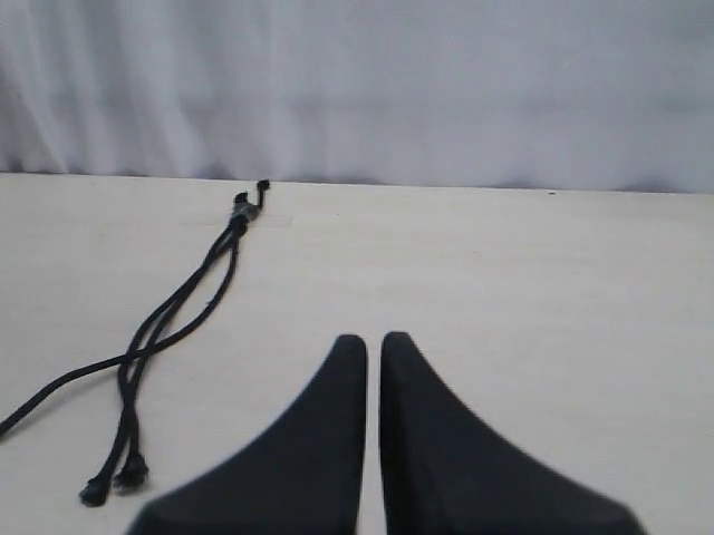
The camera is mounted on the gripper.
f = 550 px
| pixel (118,168) depth | 31.5 inches |
| pixel (49,155) camera distance | 31.7 inches |
| dist pixel (386,22) to pixel (49,155) | 20.6 inches |
| distance pixel (630,253) to pixel (447,76) | 11.4 inches |
| depth to pixel (630,253) | 23.4 inches |
| spatial distance pixel (87,242) to pixel (118,168) | 7.8 inches |
| estimated depth of pixel (87,242) | 25.2 inches |
| pixel (386,22) camera range | 25.1 inches |
